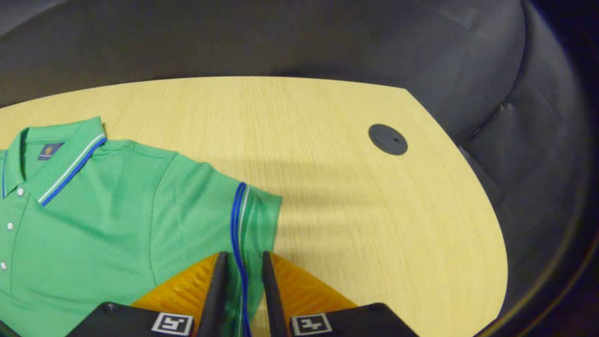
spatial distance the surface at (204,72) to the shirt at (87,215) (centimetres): 26.8
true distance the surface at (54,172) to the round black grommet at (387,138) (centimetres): 37.7
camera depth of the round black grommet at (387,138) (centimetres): 26.6
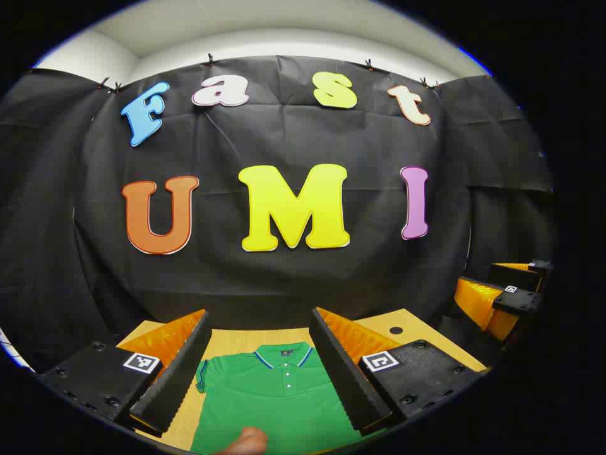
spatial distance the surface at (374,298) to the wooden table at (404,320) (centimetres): 17.1
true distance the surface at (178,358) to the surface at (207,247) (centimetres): 54.6
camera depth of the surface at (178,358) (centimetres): 6.4
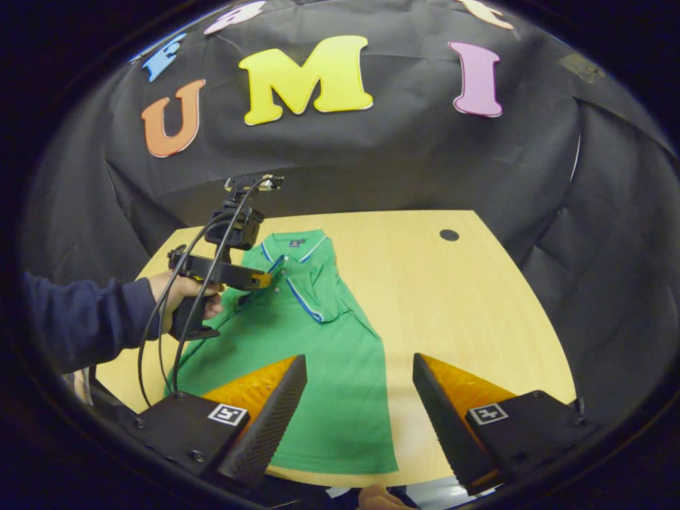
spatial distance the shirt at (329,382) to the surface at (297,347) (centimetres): 8.7
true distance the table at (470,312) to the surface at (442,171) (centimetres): 45.0
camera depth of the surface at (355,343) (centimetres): 34.3
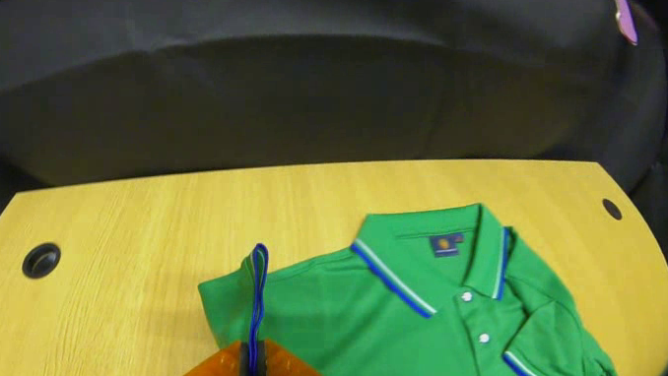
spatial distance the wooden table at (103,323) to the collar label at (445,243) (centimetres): 31.8
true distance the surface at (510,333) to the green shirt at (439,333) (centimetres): 7.3
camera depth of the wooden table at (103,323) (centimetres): 17.8
